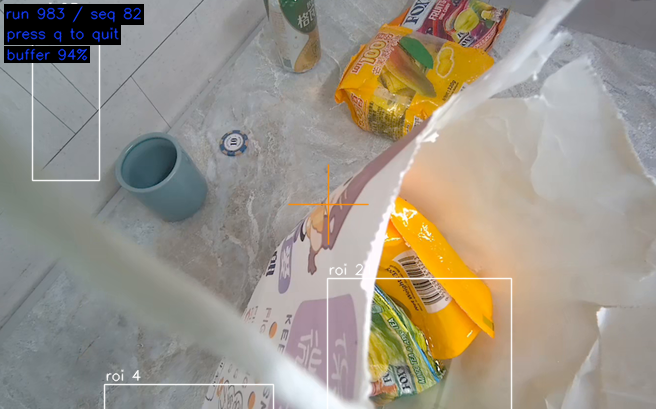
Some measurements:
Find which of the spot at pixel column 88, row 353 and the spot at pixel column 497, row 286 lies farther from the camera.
I think the spot at pixel column 88, row 353.
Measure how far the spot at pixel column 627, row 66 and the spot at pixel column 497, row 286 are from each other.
Best guess: 44.5 centimeters.
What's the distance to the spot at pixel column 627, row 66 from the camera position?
48.3 centimeters or so.
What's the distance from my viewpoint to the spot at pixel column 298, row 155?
46.8 centimeters, roughly.
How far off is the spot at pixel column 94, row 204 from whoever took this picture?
I'd say 47.8 centimeters.
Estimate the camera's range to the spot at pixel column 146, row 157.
Around 42.6 centimeters.
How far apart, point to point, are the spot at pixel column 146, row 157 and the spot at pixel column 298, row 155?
18.6 centimeters or so.
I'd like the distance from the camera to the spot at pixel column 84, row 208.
Depth: 46.4 centimeters.
